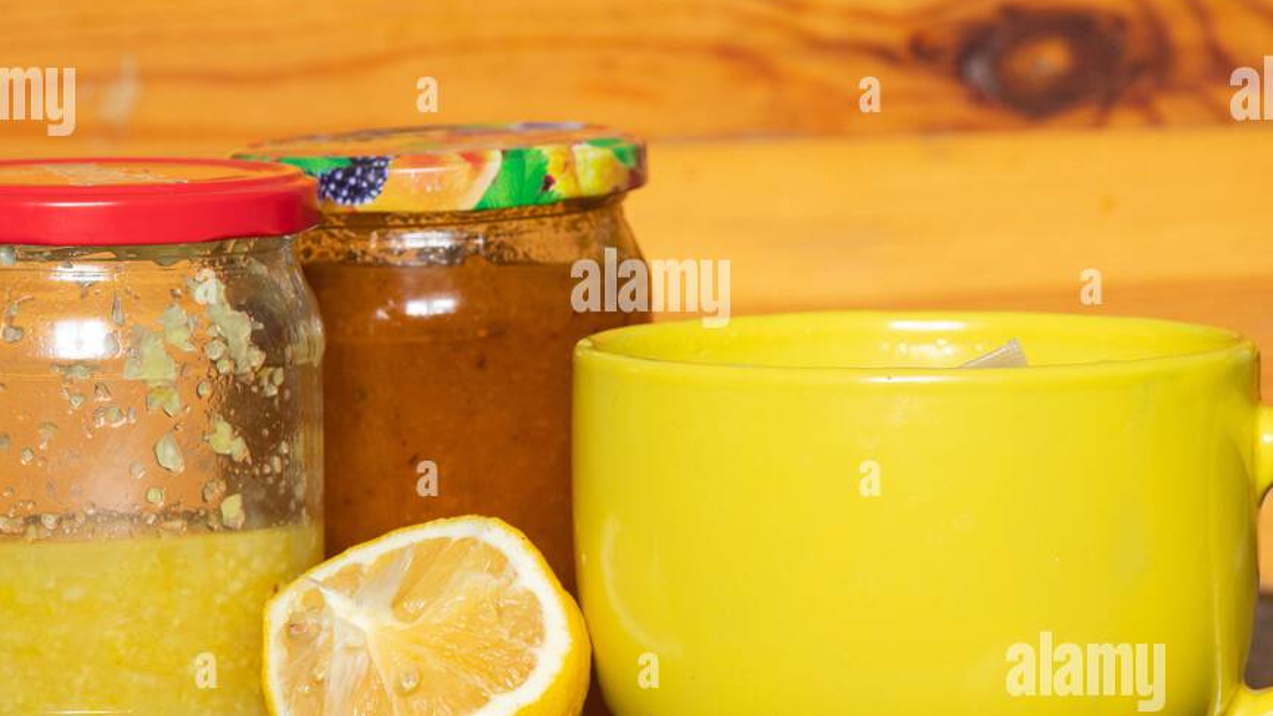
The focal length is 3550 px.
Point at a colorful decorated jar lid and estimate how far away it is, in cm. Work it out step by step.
Location: (463, 164)
Edges: (241, 157), (643, 164)
Apparent span = sqrt((643 - 241)**2 + (164 - 157)**2) = 402 px
True span ~ 8.1 cm
Distance from the camera = focal length * true span / apparent span = 3550 * 8.1 / 402 = 71.5 cm
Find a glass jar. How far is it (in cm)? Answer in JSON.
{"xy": [83, 477], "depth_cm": 67.7}
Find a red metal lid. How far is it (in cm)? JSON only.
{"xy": [89, 200], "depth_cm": 66.3}
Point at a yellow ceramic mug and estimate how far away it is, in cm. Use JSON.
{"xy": [943, 551], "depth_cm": 64.5}
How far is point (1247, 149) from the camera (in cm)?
89.6
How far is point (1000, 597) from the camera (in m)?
0.647
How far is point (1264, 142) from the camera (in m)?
0.895
